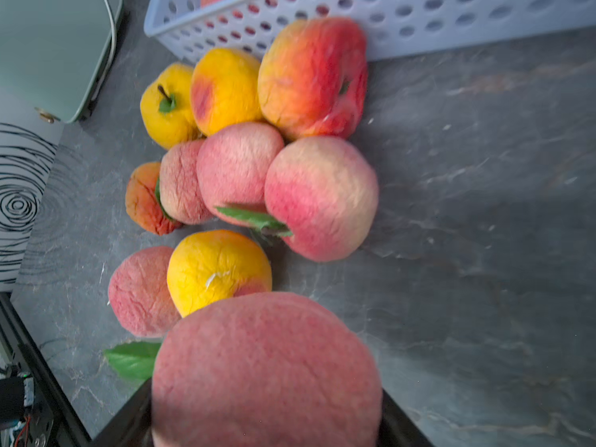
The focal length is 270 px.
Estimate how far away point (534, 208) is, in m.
0.135
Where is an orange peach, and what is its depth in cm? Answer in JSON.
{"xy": [311, 82], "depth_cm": 15.1}
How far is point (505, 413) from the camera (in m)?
0.127
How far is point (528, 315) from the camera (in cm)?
12.9
